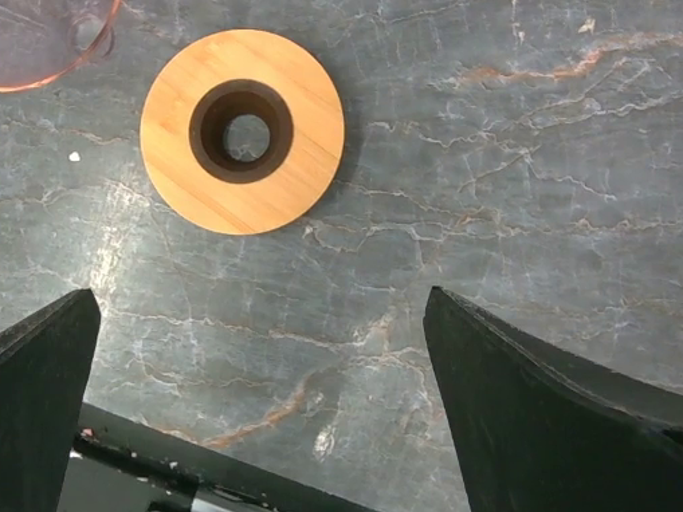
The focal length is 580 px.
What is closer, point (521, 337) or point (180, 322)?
point (521, 337)

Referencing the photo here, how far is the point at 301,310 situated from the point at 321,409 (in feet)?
0.21

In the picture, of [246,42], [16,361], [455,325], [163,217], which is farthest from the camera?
[163,217]

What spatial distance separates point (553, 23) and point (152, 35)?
24.6cm

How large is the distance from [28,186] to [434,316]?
0.31 m

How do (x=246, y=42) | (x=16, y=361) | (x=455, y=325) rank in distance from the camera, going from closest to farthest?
(x=16, y=361) → (x=455, y=325) → (x=246, y=42)

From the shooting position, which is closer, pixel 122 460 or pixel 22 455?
pixel 22 455

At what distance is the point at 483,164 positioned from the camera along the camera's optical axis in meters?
0.36

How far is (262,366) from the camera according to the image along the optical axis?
362 millimetres

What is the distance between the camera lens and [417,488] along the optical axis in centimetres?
36.8

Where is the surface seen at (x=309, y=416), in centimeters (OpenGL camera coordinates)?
(-2.1, -10.0, -36.4)

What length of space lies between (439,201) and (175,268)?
6.65 inches

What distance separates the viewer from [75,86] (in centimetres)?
35.1

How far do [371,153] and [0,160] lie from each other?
24.0 centimetres

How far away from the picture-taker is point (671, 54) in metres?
0.36

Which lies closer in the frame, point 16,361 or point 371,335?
point 16,361

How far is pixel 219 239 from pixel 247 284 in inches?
1.33

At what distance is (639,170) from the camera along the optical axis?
0.36m

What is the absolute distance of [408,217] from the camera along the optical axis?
1.181 ft

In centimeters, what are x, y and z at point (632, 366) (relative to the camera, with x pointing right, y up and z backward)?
(17.0, -6.5, -36.7)

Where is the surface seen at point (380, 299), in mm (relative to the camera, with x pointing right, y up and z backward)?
(23, -26, -362)

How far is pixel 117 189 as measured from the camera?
1.163ft

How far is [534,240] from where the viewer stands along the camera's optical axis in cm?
36.3
